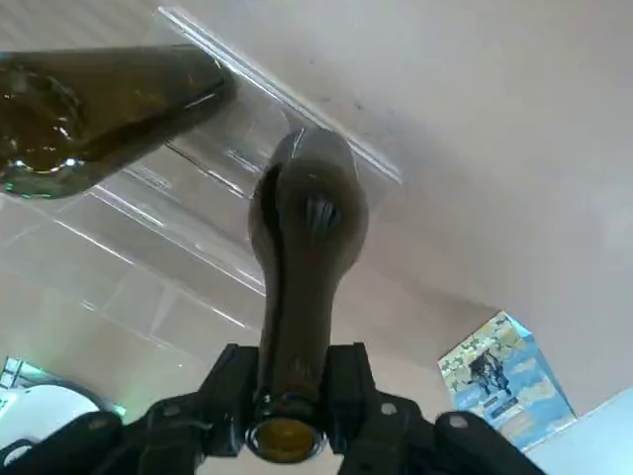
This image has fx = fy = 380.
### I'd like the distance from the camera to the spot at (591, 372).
538 millimeters

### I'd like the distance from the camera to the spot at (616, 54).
363 millimeters

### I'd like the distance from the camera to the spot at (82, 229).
488 millimeters

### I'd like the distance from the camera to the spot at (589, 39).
358 millimeters

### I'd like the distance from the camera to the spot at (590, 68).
369 millimeters

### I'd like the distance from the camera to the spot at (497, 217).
444 millimeters

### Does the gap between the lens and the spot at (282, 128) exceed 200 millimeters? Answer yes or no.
yes

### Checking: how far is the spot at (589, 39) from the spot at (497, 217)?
190 millimeters

